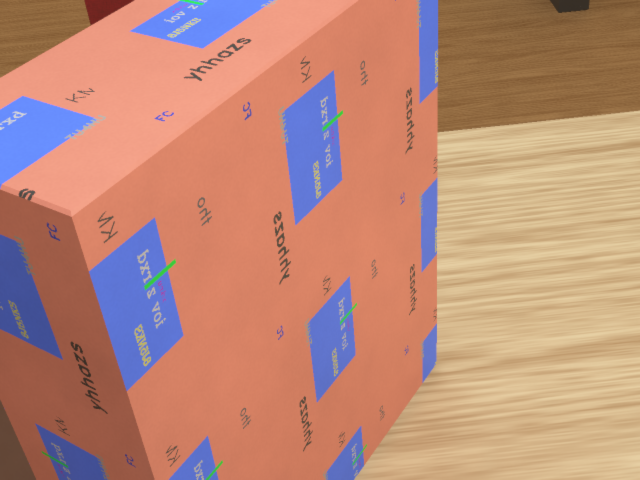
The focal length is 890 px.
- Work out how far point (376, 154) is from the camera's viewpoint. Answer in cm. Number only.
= 28.6
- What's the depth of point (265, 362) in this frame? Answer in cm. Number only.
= 26.3
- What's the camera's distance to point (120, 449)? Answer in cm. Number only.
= 23.2
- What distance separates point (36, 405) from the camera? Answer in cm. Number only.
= 24.7
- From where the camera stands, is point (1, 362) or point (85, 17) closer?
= point (1, 362)
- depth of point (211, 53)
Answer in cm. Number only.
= 22.8
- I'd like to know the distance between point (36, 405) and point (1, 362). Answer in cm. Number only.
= 1.5
